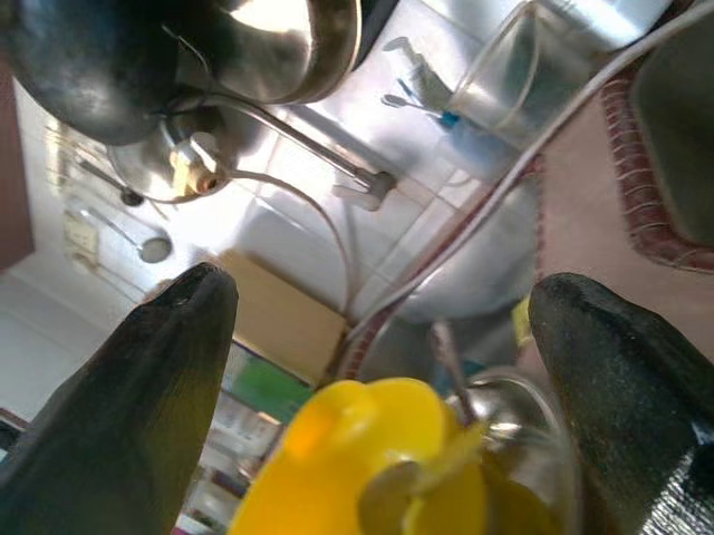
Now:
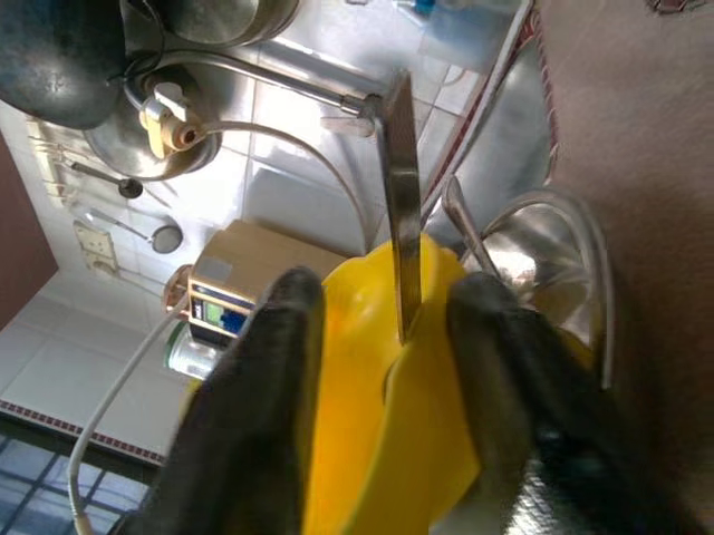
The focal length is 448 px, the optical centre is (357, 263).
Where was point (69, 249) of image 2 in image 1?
[51, 234]
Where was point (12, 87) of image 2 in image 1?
[55, 100]
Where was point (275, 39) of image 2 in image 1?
[306, 105]
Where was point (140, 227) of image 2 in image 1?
[131, 233]
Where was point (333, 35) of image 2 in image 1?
[360, 114]
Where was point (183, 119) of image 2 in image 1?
[212, 170]
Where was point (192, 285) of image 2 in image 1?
hidden
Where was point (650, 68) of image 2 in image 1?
[619, 295]
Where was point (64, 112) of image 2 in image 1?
[97, 129]
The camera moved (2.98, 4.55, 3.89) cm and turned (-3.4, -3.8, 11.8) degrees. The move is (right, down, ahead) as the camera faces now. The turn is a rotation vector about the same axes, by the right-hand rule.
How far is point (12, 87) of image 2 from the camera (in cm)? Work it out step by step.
In image 1: (55, 100)
Lens distortion: small
Corrected for the turn = (55, 100) rotated by (3.4, 3.8, -11.8) degrees = (63, 139)
Parallax in y = 139 − 87 = 52 px
Pixels from centre = 139 − 263 = -124 px
Depth = (focal length × move down − pixels from centre × move ahead) / parallax = (448 × 4.55 − (-124) × 3.89) / 52 = (2038.4 − (-482.36)) / 52 = 2520.76 / 52 = 48.5 cm
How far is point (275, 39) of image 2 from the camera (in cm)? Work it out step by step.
In image 1: (306, 105)
Lens distortion: small
Corrected for the turn = (306, 105) rotated by (3.4, 3.8, -11.8) degrees = (301, 87)
Parallax in y = 87 − 39 = 48 px
Pixels from centre = 87 − 263 = -176 px
Depth = (focal length × move down − pixels from centre × move ahead) / parallax = (448 × 4.55 − (-176) × 3.89) / 48 = (2038.4 − (-684.64)) / 48 = 2723.04 / 48 = 56.7 cm
